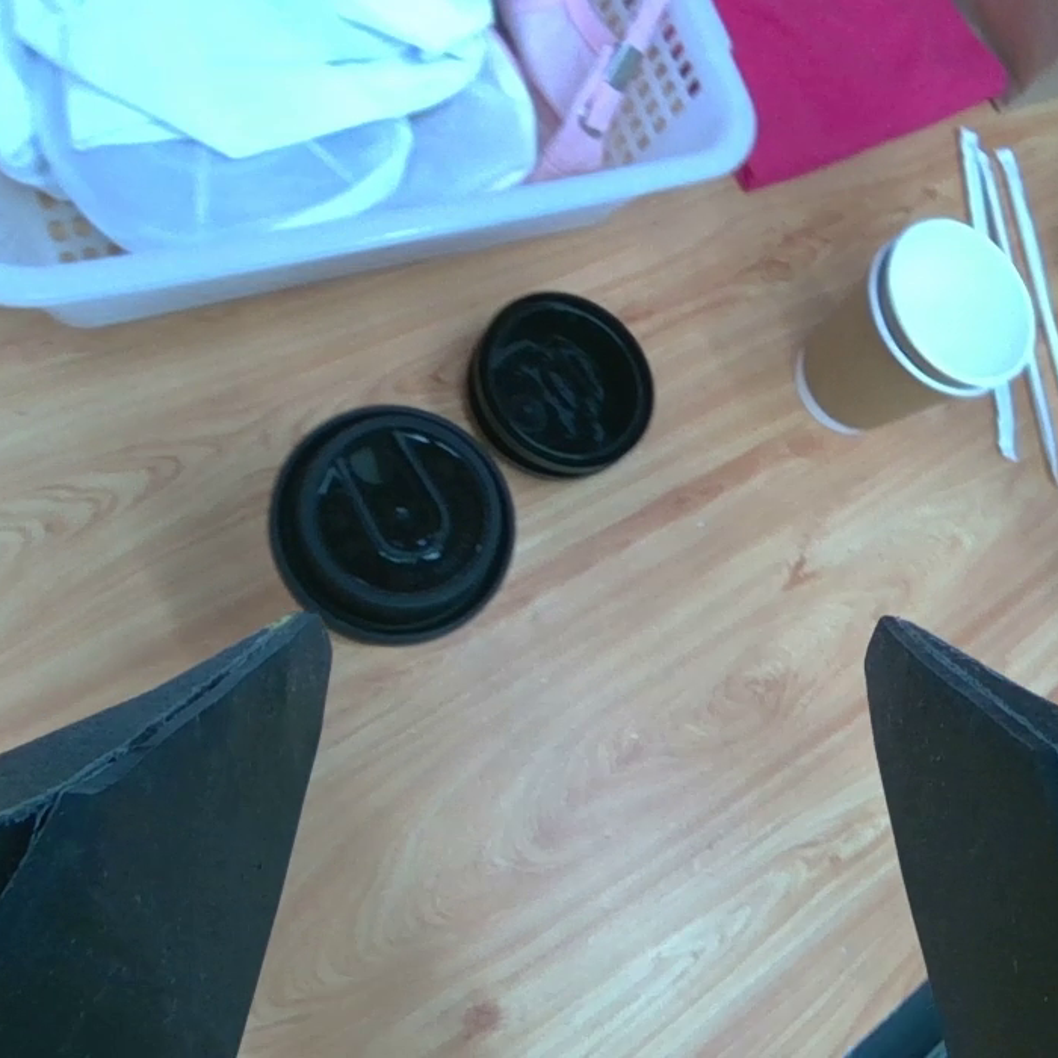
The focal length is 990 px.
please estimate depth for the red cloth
Looks like 63.0 cm.
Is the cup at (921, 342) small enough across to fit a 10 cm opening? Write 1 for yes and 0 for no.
1
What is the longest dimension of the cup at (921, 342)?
About 12.4 cm, I think.
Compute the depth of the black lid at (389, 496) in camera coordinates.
Maybe 34.7 cm.
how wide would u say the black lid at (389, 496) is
Around 8.5 cm, I'd say.
